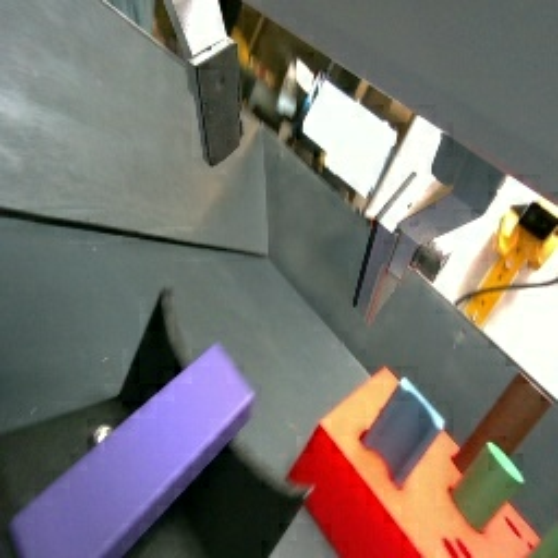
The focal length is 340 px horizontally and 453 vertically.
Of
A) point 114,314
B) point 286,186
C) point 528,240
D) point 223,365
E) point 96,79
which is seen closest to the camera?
point 223,365

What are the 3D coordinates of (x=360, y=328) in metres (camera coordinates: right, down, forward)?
(0.149, 0.063, 0.577)

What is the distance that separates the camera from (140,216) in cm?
39.8

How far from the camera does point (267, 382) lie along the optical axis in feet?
1.18

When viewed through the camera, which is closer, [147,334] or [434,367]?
[147,334]

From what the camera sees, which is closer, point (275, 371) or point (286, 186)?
point (275, 371)

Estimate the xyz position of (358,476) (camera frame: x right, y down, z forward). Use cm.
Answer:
(6.3, 10.8, 24.7)

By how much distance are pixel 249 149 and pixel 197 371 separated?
51.2 centimetres

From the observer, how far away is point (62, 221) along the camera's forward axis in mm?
330

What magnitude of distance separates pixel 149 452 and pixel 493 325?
1.923 feet

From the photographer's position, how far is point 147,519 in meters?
0.14

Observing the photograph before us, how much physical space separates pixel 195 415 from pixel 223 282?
0.30 meters

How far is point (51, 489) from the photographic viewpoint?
13.7 cm

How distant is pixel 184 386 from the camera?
168mm

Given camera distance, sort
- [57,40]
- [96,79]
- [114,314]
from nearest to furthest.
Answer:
1. [114,314]
2. [57,40]
3. [96,79]

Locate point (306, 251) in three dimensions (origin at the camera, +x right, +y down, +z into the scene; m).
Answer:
(0.062, -0.038, 0.630)

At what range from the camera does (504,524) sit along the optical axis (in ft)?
1.12

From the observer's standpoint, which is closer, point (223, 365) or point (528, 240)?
point (223, 365)

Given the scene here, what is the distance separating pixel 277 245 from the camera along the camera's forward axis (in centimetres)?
65.1

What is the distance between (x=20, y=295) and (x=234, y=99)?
190mm

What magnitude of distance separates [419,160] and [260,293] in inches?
16.15

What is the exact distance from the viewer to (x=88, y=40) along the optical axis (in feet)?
1.21

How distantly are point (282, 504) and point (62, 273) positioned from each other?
0.757ft
